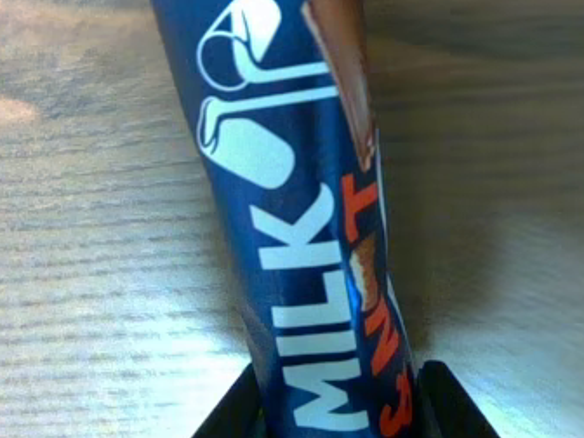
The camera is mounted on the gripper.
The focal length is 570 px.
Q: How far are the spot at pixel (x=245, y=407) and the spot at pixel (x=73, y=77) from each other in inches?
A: about 2.5 in
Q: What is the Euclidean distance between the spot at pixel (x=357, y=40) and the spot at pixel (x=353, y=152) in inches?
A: about 0.5 in
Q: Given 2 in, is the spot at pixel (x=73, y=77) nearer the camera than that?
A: no
